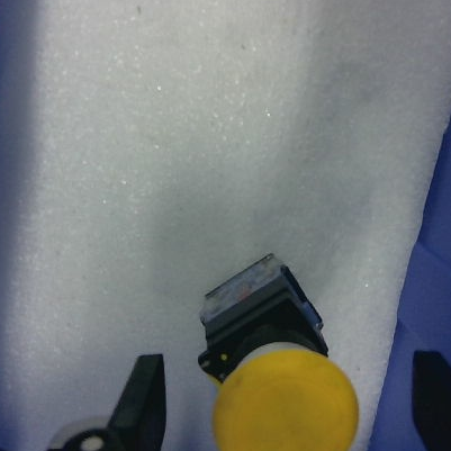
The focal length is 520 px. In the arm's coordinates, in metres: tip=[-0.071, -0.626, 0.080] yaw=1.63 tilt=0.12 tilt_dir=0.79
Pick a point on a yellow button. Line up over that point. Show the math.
Yellow button: pixel (286, 404)
Going straight down, the gripper lands at: (286, 376)
Gap right in the picture ≈ -0.004 m
Gap up in the picture ≈ 0.007 m (as if seen from straight overhead; perspective puts the point's pixel below the landing spot)
Picture right, in the arm's axes = (cos(yaw), sin(yaw)) = (cos(1.63), sin(1.63)) = (-0.059, 0.998)
Picture up, in the arm's axes = (-sin(yaw), cos(yaw)) = (-0.998, -0.059)
Move = gap right × picture right + gap up × picture up = -0.004 × (-0.059, 0.998) + 0.007 × (-0.998, -0.059) = (-0.007, -0.004) m
Goal = tip + move = (-0.071, -0.626) + (-0.007, -0.004) = (-0.078, -0.630) m
Length of the move = √((-0.007)² + (-0.004)²) = 0.008 m
Lined up before the move (within 0.02 m)? 0.008 < 0.02, so yes
